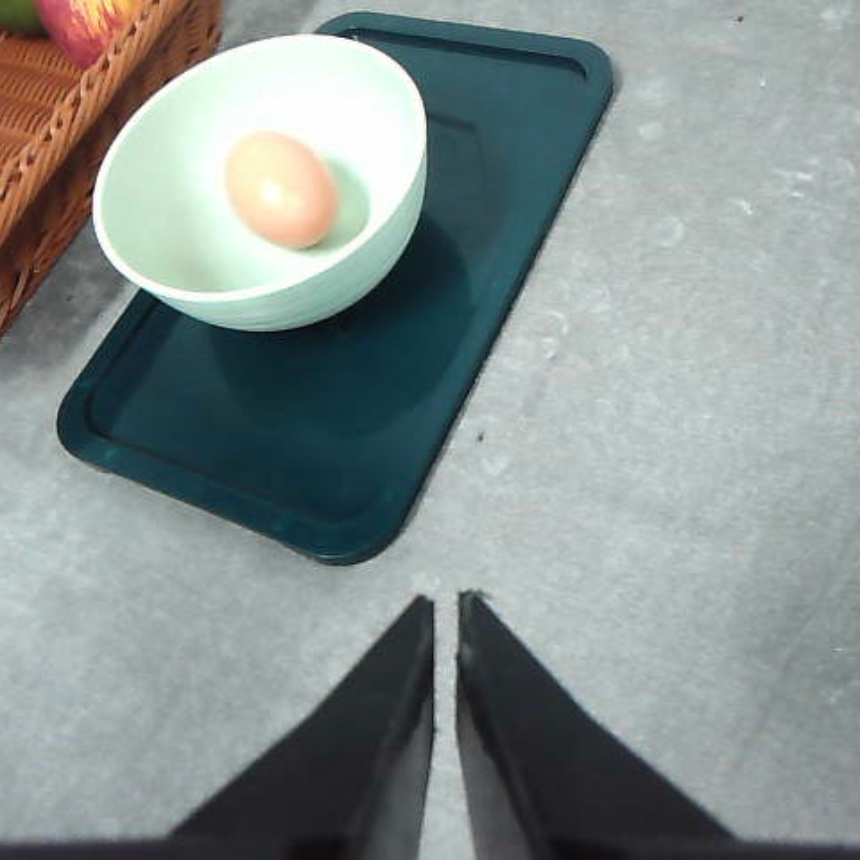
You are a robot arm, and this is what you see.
Query: Camera distance of the tray @ (307, 434)?
A. 0.320 m B. 0.582 m
Result: A
Query: I'd like to know the width of the bowl @ (167, 224).
A. 0.041 m B. 0.072 m C. 0.124 m D. 0.216 m
Result: C
